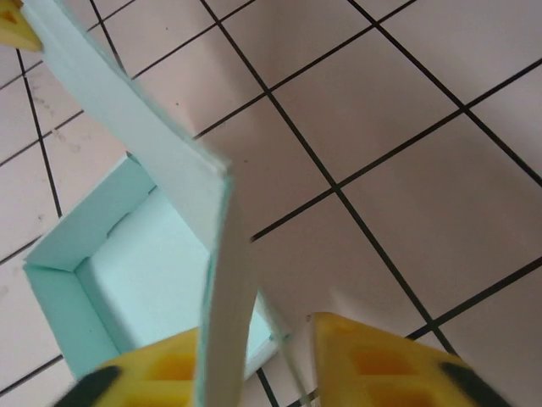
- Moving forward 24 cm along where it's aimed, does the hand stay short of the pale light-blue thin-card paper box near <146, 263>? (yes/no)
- No.
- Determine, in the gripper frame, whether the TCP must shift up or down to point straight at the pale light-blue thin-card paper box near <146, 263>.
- Down.
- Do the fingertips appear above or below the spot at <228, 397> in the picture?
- Above.
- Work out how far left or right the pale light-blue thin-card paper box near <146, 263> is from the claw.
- 9.3 cm left.
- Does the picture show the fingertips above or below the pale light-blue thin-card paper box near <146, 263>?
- Below.
